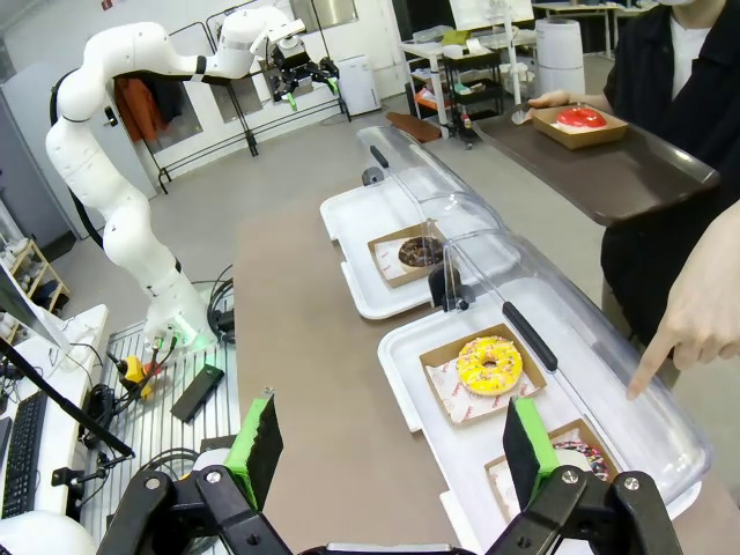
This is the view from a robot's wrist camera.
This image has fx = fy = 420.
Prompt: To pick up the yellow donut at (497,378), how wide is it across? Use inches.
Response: 3.6 in

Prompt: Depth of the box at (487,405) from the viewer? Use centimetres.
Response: 55.0 cm

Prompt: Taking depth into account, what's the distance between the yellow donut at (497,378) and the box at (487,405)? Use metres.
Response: 0.040 m

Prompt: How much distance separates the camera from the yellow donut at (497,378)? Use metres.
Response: 0.551 m

